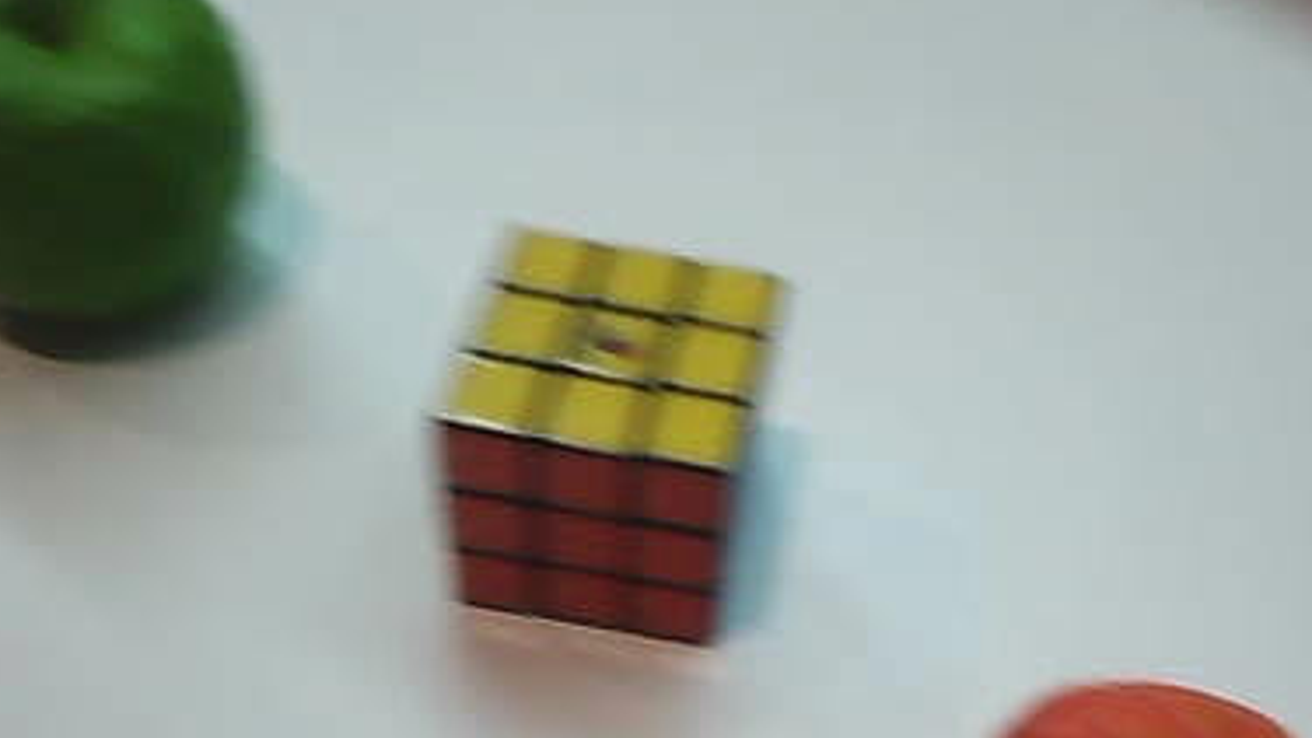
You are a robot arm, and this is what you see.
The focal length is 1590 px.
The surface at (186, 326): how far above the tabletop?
~0.0 cm
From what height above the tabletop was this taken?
~28.0 cm
